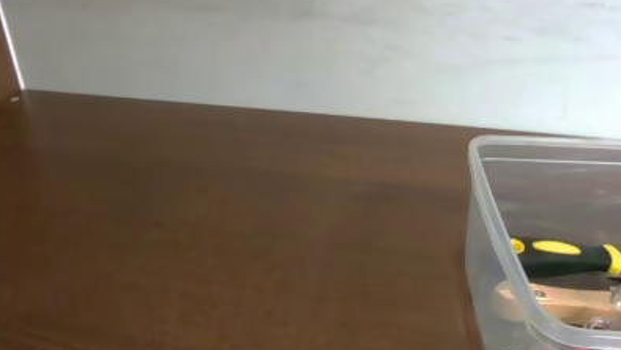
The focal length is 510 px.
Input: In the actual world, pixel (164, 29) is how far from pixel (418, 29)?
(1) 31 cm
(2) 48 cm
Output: (1) 31 cm
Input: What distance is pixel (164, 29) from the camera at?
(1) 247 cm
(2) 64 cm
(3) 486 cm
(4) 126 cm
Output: (2) 64 cm
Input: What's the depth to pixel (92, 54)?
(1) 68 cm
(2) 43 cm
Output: (1) 68 cm
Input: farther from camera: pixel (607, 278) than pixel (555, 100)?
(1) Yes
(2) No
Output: (2) No
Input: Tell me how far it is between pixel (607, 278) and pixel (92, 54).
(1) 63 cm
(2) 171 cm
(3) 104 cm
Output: (1) 63 cm
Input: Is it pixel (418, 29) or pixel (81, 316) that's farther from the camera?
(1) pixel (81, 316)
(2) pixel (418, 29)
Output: (2) pixel (418, 29)
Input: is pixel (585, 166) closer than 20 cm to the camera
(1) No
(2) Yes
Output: (1) No
